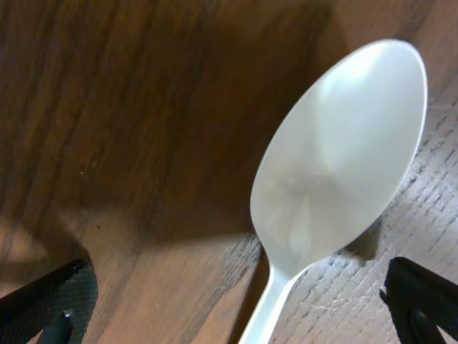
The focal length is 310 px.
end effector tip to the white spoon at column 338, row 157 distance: 1.9 inches
